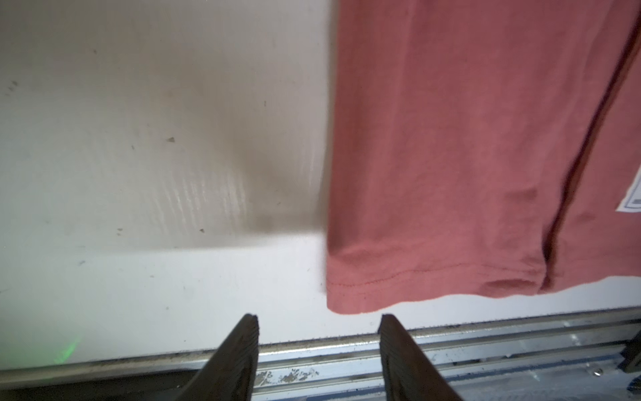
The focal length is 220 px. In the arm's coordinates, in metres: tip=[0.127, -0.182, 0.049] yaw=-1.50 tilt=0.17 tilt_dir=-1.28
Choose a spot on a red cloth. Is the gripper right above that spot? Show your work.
Red cloth: pixel (470, 85)
Spot straight below the gripper: (305, 256)
Error right in the image: about 0.077 m
Error up in the image: about 0.087 m
Image right, in the arm's axes = (cos(yaw), sin(yaw)) = (cos(-1.50), sin(-1.50)) = (0.071, -0.997)
Image up, in the arm's axes = (-sin(yaw), cos(yaw)) = (0.997, 0.071)
Move = error right * image right + error up * image up = 0.077 * (0.071, -0.997) + 0.087 * (0.997, 0.071) = (0.092, -0.071) m
New position = tip + move = (0.127, -0.182) + (0.092, -0.071) = (0.219, -0.253) m
Length of the move = sqrt(0.092^2 + (-0.071)^2) = 0.116 m
Lined up (within 0.02 m)? 0.116 >= 0.02, so no
